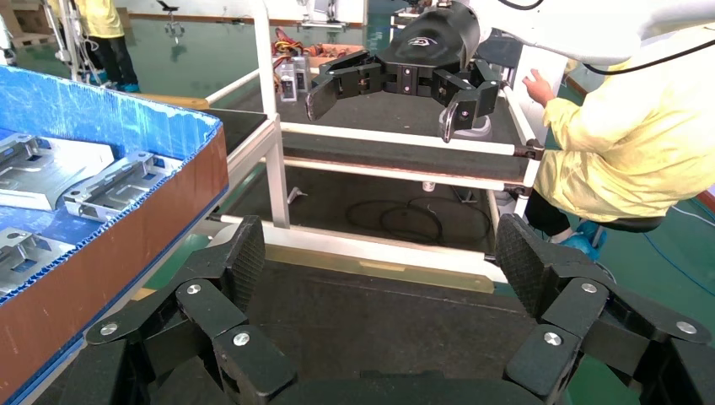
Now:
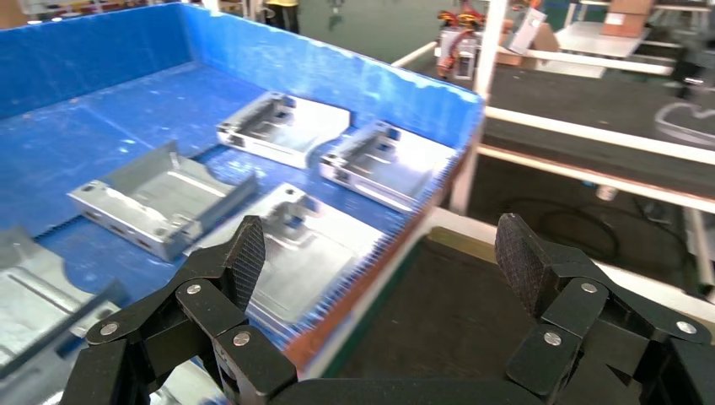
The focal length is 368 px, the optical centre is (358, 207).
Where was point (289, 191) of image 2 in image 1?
[13, 236]
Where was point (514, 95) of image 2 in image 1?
[336, 111]
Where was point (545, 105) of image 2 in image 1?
[360, 117]
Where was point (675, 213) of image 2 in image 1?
[479, 193]
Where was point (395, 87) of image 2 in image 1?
[149, 118]
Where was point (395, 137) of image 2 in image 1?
[162, 164]
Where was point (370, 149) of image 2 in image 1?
[133, 180]
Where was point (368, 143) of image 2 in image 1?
[128, 174]
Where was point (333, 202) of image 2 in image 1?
[76, 237]
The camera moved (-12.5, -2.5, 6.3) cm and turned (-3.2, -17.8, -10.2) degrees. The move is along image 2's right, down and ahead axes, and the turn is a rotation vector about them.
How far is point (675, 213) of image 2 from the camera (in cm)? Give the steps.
Match in image 1: (479, 193)
Lens distortion: small
With the camera's turn undone = (479, 193) rotated by (3.2, 17.8, 10.2) degrees = (628, 205)
Parallax in x = 628 - 675 = -47 px
Pixels from centre = 628 - 358 = 270 px
Depth = (focal length × move right - pixels from centre × move ahead) / parallax = (368 × (-12.5) - 270 × 6.3) / (-47) = (-4600 - 1701) / (-47) = -6301 / (-47) = 134.1 cm
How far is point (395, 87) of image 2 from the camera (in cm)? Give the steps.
Match in image 1: (149, 118)
Lens distortion: small
With the camera's turn undone = (149, 118) rotated by (3.2, 17.8, 10.2) degrees = (297, 84)
Parallax in x = 297 - 395 = -98 px
Pixels from centre = 297 - 358 = -61 px
Depth = (focal length × move right - pixels from centre × move ahead) / parallax = (368 × (-12.5) - (-61) × 6.3) / (-98) = (-4600 - (-384.3)) / (-98) = -4215.7 / (-98) = 43.0 cm
